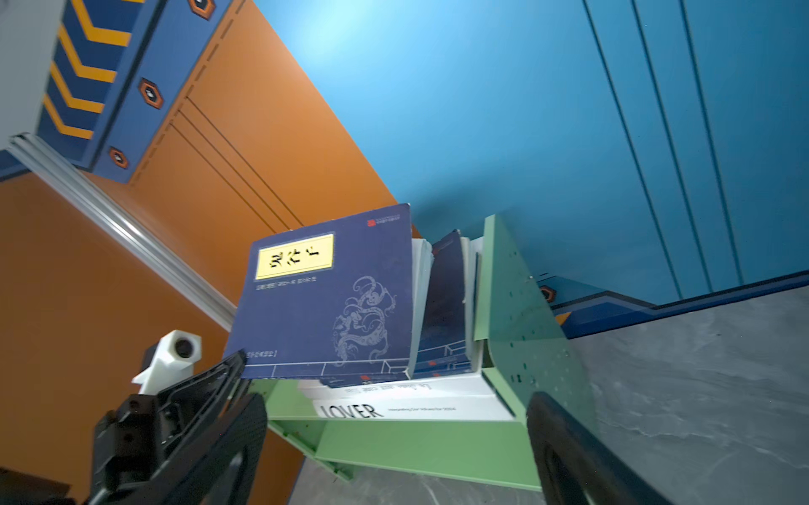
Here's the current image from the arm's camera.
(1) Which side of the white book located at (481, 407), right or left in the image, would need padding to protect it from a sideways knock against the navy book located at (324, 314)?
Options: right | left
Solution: left
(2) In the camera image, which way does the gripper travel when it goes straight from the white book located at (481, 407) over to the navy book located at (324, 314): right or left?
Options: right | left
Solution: left
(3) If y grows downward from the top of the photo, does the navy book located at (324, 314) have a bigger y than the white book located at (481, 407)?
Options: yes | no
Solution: no
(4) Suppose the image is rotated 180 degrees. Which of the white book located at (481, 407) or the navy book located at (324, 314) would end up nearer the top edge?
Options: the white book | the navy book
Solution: the white book
